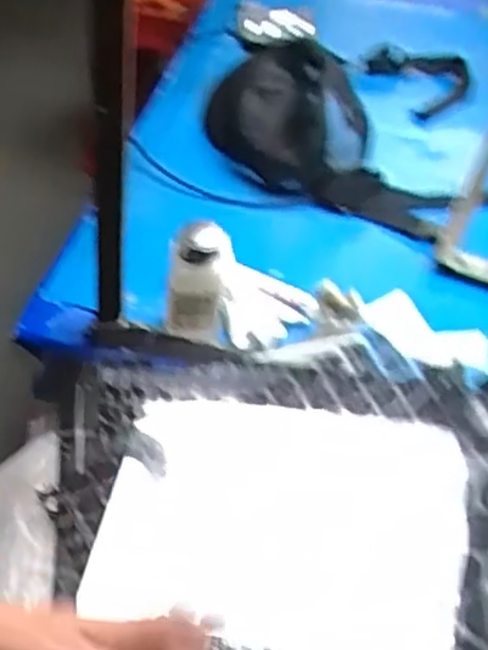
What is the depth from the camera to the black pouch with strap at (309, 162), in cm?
94.7
